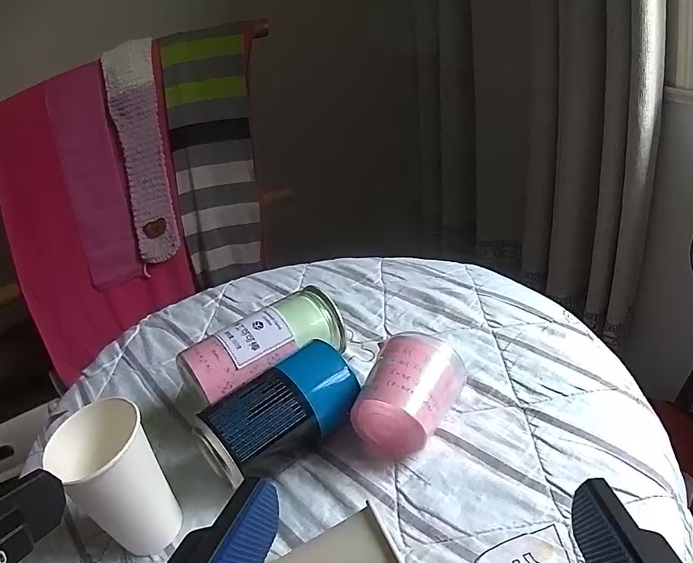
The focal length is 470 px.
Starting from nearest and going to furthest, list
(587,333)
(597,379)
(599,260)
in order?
(597,379) → (587,333) → (599,260)

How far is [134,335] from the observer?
0.516 metres

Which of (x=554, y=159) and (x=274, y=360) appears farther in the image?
(x=554, y=159)

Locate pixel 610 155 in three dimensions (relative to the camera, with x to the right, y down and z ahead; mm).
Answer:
(449, -242, 716)

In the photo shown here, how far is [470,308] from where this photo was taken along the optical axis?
0.460 meters

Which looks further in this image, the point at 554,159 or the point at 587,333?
the point at 554,159

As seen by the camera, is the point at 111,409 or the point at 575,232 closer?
the point at 111,409

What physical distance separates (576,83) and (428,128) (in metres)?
0.560

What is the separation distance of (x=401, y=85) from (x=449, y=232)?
0.580 metres

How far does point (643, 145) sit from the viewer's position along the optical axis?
0.659m

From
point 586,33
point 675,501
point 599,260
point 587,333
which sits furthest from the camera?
point 599,260

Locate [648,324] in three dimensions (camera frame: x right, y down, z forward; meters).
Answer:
(0.603, 0.068, 0.803)

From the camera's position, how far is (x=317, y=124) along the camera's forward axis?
1476 millimetres

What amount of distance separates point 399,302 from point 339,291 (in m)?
0.074

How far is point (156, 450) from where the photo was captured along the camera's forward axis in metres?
0.346

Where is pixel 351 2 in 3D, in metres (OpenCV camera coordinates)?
(-0.021, -0.928, 1.357)

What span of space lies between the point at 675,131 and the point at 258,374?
79.3 cm

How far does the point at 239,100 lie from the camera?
1.104 m

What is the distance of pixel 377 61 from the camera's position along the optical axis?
4.772 feet

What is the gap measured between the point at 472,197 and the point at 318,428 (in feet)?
3.415

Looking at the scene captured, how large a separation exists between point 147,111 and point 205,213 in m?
0.307

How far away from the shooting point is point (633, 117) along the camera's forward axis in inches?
25.49

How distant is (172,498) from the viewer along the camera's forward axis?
0.276 meters
